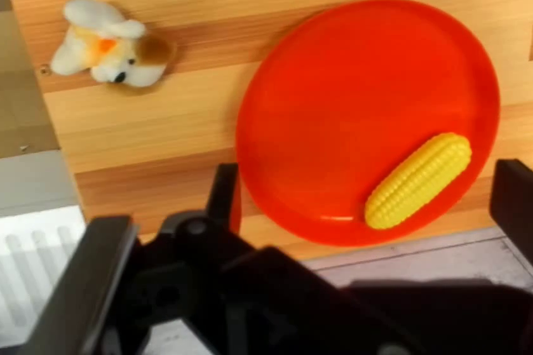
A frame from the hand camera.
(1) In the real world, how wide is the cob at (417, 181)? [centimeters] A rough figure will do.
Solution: The real-world width of the cob at (417, 181) is close to 4 cm.
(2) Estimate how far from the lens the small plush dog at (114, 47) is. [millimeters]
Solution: In camera coordinates, the small plush dog at (114, 47) has a depth of 265 mm.
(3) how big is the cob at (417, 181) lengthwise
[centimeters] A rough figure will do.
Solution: Taking its longest dimension, the cob at (417, 181) measures about 10 cm.
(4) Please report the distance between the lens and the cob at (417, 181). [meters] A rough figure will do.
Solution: The z-distance from the camera to the cob at (417, 181) is 0.34 m.
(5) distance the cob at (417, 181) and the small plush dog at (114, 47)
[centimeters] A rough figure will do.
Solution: The 3D distance between the cob at (417, 181) and the small plush dog at (114, 47) comes to 22 cm.
